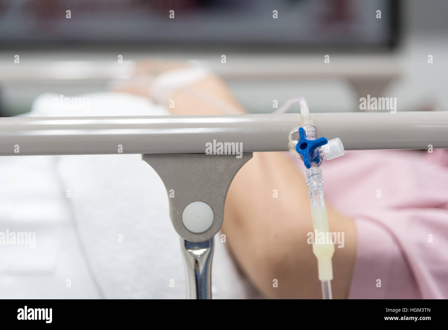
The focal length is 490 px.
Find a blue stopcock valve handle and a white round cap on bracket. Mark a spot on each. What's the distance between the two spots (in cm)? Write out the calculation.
Blue stopcock valve handle: pixel (309, 148), depth ≈ 29.5 cm
White round cap on bracket: pixel (197, 216), depth ≈ 32.2 cm
Offset in the image plane ≈ 8.1 cm
Depth offset = 32.2 - 29.5 = 2.7 cm
Total distance = sqrt(offset in the image plane^2 + depth offset^2) = sqrt(8.1^2 + 2.7^2) = 8.5 cm
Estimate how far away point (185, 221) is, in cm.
32.2
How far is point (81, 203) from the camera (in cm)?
40.2
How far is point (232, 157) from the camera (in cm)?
32.2
